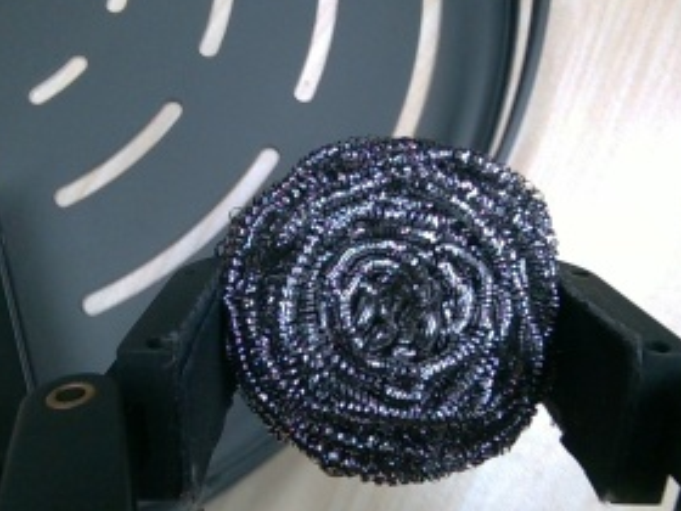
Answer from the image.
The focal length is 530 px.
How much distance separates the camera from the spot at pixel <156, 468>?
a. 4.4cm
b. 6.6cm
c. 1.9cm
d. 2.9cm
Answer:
b
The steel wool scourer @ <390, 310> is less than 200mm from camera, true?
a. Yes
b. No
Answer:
a
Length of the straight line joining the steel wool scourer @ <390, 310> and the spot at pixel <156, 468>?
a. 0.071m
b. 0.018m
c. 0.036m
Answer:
c
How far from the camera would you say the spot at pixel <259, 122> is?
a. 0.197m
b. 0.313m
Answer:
a
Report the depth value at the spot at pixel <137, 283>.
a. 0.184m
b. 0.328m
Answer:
a
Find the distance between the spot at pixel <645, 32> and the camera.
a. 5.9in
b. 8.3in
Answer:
b
